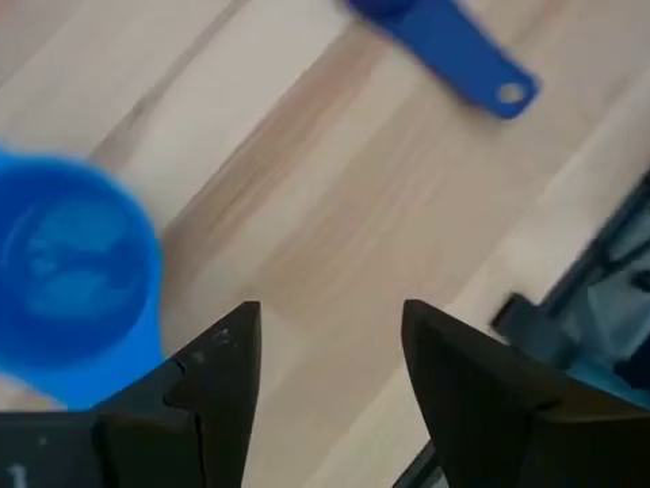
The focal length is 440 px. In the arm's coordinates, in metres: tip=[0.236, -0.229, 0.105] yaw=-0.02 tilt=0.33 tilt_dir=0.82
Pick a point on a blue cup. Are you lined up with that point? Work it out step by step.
Blue cup: at (41, 271)
Where the gripper would land: (259, 265)
Gap right in the image ~ -0.098 m
Gap up in the image ~ 0.001 m
Image right, in the arm's axes = (cos(yaw), sin(yaw)) = (cos(-0.02), sin(-0.02)) = (1.000, -0.020)
Image up, in the arm's axes = (-sin(yaw), cos(yaw)) = (0.020, 1.000)
Move = gap right * image right + gap up * image up = -0.098 * (1.000, -0.020) + 0.001 * (0.020, 1.000) = (-0.098, 0.003) m
Target = tip + move = (0.236, -0.229) + (-0.098, 0.003) = (0.138, -0.226) m
Length of the move = sqrt((-0.098)**2 + 0.003**2) = 0.098 m
Lined up (within 0.02 m)? 0.098 >= 0.02, so no
